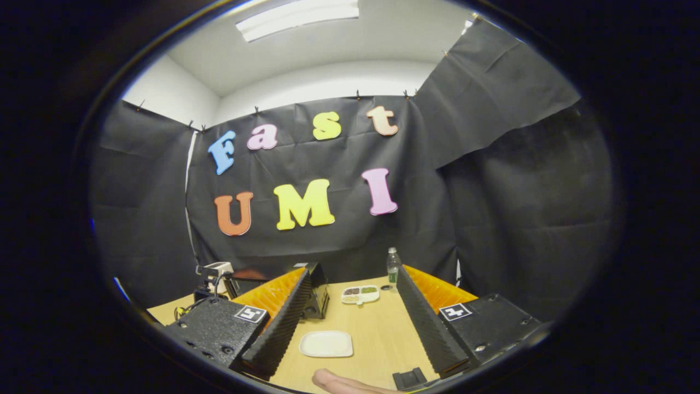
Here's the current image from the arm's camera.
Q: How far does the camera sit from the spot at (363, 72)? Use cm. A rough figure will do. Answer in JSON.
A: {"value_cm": 155}
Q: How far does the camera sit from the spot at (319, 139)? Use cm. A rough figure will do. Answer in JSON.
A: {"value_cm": 116}
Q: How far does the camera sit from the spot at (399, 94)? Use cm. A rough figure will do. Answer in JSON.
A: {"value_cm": 132}
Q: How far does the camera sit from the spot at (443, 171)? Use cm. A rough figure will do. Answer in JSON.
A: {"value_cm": 98}
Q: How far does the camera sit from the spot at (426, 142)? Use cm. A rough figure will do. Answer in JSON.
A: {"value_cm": 108}
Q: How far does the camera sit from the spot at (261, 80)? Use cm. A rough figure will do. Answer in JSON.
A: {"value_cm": 157}
